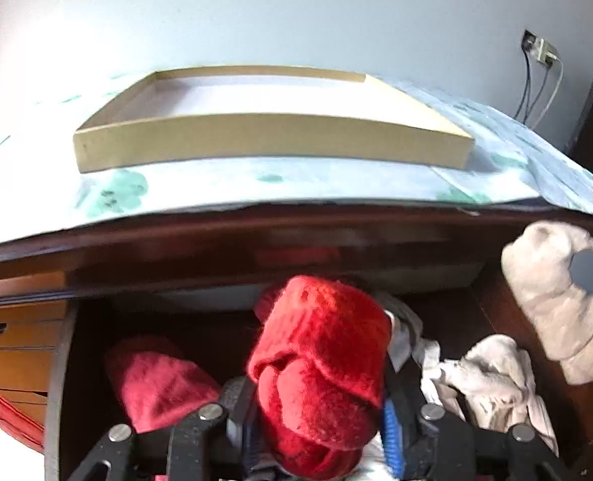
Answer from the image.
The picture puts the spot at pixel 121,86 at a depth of 17 in.
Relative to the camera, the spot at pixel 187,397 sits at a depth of 6 in.
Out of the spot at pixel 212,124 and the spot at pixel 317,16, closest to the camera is the spot at pixel 212,124.
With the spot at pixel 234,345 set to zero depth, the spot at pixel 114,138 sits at -3 in.
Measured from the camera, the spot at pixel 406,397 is 3 in away.
